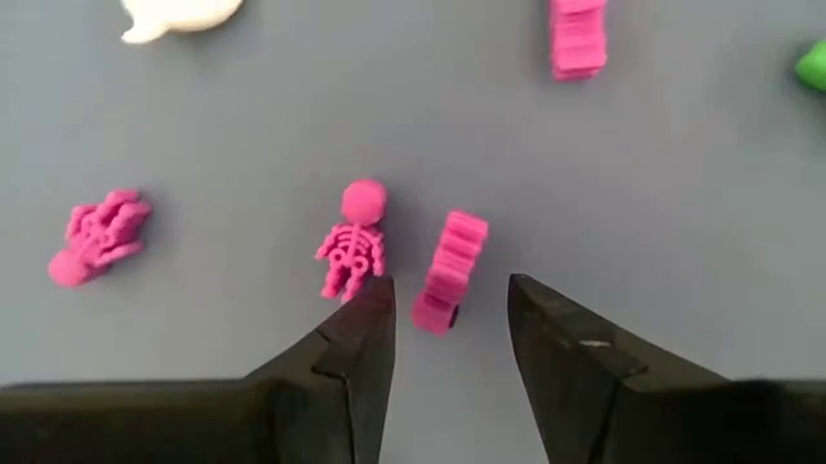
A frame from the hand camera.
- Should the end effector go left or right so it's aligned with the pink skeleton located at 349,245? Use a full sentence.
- Compared with the jaws, the pink skeleton located at 349,245 is off to the left.
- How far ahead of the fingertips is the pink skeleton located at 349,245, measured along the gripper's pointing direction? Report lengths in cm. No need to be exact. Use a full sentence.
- Looking down the gripper's axis, the fingertips are behind the pink skeleton located at 349,245 by 1 cm.
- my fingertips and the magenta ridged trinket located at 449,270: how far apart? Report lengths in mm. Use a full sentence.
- From the fingertips, the distance to the magenta ridged trinket located at 449,270 comes to 9 mm.
